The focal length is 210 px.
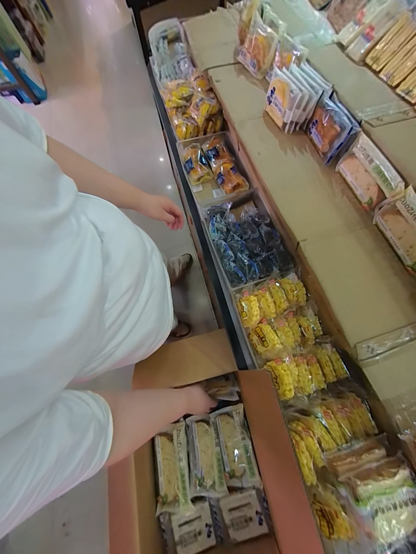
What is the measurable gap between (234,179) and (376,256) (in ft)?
1.512

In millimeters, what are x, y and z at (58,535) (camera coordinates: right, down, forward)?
(-737, 1272, 1107)

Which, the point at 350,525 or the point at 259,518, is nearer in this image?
the point at 350,525

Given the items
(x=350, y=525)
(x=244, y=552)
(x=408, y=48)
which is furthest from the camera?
(x=244, y=552)

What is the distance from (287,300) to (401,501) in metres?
0.376

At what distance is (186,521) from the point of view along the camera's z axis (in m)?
0.567

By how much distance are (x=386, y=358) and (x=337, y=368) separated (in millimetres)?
114

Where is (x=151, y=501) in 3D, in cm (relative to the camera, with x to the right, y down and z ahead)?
(-14.5, 58.4, 57.7)

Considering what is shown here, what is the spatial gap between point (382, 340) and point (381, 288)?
109mm

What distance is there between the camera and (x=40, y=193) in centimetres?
23.5

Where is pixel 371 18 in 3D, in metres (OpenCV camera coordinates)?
(0.427, -0.677, 0.489)

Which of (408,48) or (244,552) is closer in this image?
(408,48)

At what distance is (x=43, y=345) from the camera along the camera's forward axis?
20.0cm

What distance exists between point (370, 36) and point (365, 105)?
178mm

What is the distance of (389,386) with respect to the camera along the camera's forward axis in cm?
37.8

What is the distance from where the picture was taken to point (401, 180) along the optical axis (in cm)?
40.7

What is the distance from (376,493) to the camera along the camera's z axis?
0.350 metres

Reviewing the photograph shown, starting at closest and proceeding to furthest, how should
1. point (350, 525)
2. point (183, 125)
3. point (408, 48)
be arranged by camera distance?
point (350, 525) < point (408, 48) < point (183, 125)

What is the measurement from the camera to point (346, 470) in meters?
0.372

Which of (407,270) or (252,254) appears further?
(252,254)

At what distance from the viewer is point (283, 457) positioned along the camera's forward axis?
0.429 m

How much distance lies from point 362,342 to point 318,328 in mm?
123

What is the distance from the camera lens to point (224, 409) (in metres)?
0.660
